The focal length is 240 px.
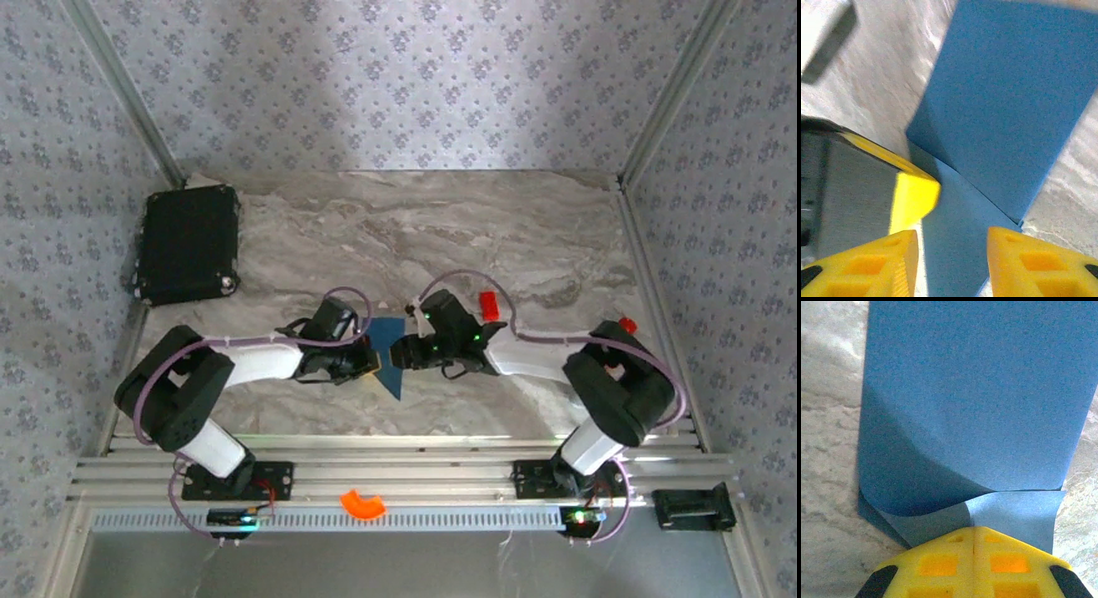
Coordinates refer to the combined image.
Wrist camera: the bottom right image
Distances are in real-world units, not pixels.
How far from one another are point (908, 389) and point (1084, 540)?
0.538 feet

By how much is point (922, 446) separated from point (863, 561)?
0.037 metres

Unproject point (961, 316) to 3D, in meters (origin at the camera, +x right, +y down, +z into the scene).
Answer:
(0.003, -0.035, 0.064)

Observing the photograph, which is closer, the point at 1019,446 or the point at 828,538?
the point at 828,538

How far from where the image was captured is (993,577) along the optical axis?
0.190 ft

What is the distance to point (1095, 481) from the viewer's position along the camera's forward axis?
14.1cm

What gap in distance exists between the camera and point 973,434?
79mm

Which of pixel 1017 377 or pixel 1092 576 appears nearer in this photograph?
pixel 1017 377

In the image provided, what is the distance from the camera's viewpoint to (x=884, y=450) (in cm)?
6.4

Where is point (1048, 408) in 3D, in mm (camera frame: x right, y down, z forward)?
(40, -17, 95)

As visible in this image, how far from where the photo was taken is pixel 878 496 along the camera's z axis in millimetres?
67

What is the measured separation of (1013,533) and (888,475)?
0.225ft

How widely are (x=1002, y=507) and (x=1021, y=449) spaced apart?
0.025 meters

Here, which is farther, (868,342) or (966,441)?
(966,441)

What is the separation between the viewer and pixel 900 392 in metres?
0.062

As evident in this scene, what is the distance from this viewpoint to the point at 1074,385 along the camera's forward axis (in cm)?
10.0

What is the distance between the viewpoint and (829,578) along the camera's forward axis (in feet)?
0.220
